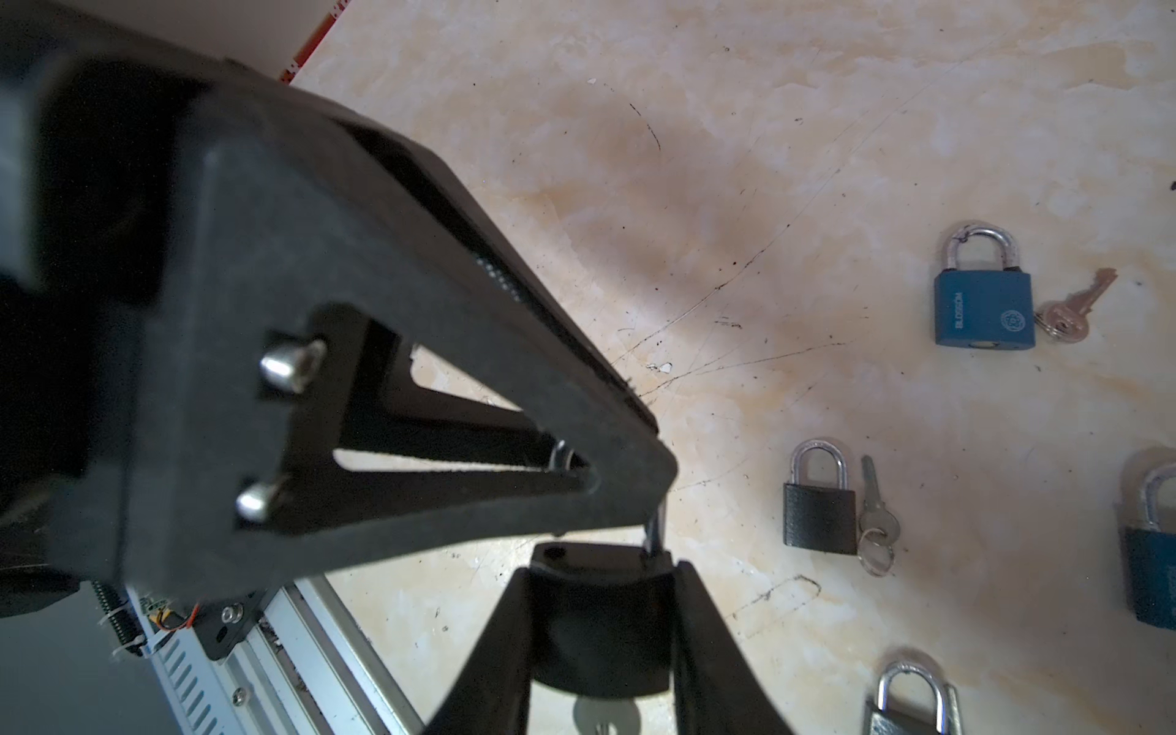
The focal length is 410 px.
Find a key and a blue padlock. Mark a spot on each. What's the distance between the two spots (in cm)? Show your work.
Key: pixel (1063, 323), depth ≈ 20.0 cm
Blue padlock: pixel (982, 299), depth ≈ 20.1 cm
Gap across the image ≈ 4.0 cm
Depth gap = 20.1 - 20.0 = 0.1 cm
Straight-line distance = sqrt(gap across the image^2 + depth gap^2) = sqrt(4.0^2 + 0.1^2) = 4.0 cm
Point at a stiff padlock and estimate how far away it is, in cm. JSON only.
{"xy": [818, 509], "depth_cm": 20.3}
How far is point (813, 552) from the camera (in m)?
0.209
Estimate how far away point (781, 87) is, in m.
0.273
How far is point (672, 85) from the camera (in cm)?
29.8
